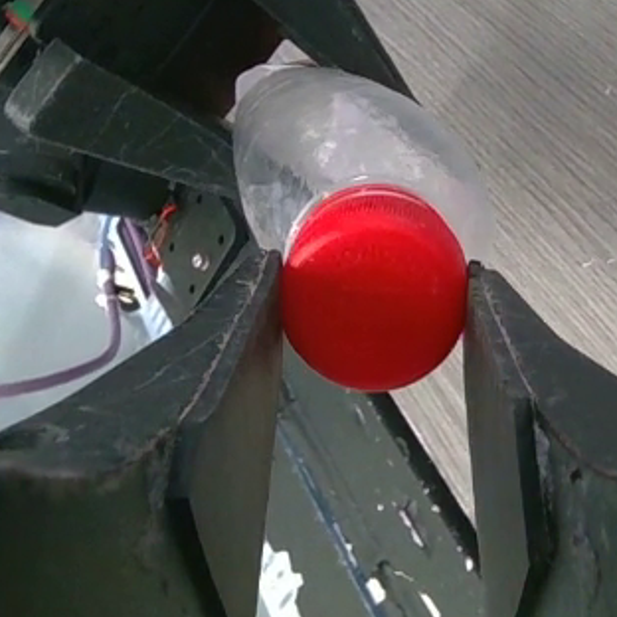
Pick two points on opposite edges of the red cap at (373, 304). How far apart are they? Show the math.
Actual size ≈ 3.3 cm
Edges: (373, 186), (373, 390)
Apparent size = 390 − 186 = 204 px
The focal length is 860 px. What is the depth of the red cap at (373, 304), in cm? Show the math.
Distance = focal length × actual size ÷ apparent size = 860 × 3.3 ÷ 204 = 13.9 cm
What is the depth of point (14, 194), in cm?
47.2
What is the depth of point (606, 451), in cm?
6.8
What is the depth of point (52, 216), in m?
0.51
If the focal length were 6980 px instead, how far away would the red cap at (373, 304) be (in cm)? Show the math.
Distance = focal length × actual size ÷ apparent size = 6980 × 3.3 ÷ 204 = 112.9 cm
